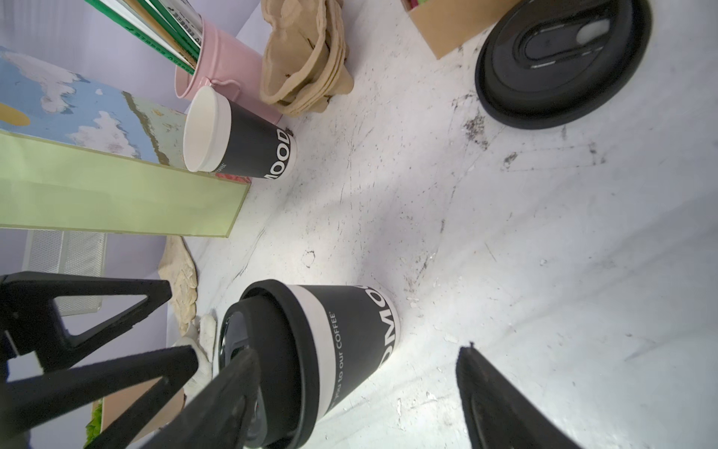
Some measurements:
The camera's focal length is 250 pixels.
remaining stroke from the gripper tips to the cup seen at (233, 142) ... 20.9 centimetres
the lid seen at (562, 52) offset left or right of the jaws ... Right: 12.7 centimetres
hand lateral shift for the cardboard box seen at (447, 21) ... Right: 7.2 centimetres
forward distance from the jaw tips along the gripper's axis to the lid seen at (562, 52) ... 11.4 centimetres
the cup seen at (233, 142) up/down offset (gripper frame) ... Up: 3.4 centimetres
